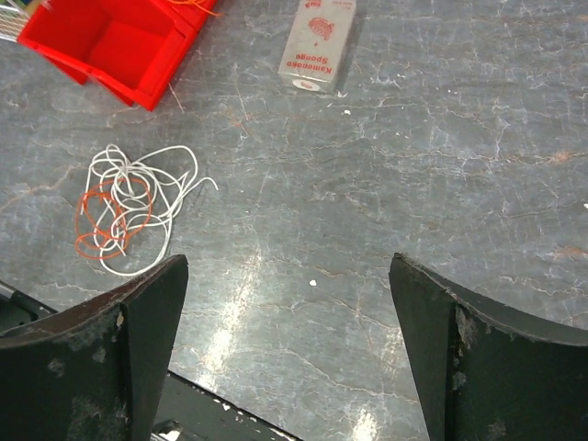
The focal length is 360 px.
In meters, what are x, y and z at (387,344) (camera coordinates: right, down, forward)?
(0.096, 0.126, 0.364)

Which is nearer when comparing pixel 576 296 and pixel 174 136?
pixel 576 296

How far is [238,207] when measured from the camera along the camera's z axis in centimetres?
42.3

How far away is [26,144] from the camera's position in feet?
1.639

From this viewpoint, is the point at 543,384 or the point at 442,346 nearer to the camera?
the point at 543,384

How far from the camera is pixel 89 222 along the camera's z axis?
0.454m

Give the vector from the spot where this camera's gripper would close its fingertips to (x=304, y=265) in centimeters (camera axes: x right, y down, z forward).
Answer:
(1.6, 3.0, 24.6)

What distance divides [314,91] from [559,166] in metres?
0.279

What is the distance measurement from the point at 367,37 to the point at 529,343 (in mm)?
454

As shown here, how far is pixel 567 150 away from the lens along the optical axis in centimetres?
37.2

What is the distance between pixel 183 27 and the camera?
0.441 metres

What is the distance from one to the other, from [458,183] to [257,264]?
0.776ft

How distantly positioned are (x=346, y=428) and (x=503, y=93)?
0.395 meters

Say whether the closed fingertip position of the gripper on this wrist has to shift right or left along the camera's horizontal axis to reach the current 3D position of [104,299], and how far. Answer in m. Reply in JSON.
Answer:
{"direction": "left", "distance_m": 0.051}

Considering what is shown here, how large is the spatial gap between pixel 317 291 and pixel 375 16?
346mm

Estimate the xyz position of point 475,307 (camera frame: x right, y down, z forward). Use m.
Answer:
(0.046, 0.022, 0.090)

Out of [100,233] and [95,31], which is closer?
[100,233]

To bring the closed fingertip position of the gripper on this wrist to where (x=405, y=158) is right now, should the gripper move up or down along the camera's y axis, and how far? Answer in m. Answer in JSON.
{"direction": "up", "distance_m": 0.088}

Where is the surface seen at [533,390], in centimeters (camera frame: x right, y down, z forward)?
(4.3, 3.0, 6.3)

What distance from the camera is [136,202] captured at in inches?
17.67

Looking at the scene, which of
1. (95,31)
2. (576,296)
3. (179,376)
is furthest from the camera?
(95,31)

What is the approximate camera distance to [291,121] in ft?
1.425

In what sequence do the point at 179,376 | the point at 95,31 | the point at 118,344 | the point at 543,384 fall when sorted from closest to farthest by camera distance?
1. the point at 543,384
2. the point at 118,344
3. the point at 179,376
4. the point at 95,31

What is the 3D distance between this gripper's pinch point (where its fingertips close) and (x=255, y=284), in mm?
259

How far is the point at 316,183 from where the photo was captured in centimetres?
41.3

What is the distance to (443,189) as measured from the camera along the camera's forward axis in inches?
15.20

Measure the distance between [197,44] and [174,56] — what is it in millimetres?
55
